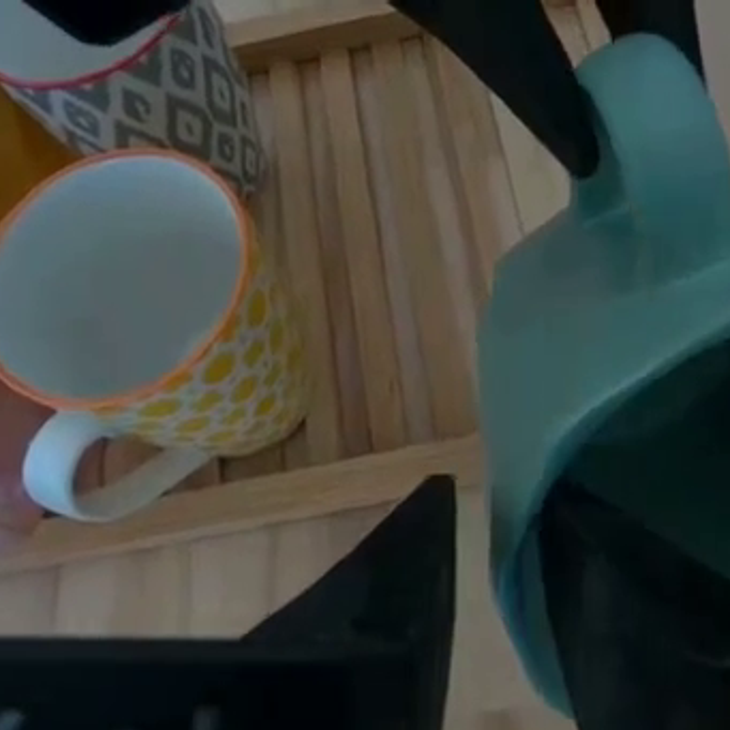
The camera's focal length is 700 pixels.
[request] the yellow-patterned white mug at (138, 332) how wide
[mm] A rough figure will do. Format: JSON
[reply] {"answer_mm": 79}
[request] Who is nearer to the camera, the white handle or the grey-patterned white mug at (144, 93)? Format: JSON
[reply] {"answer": "white handle"}
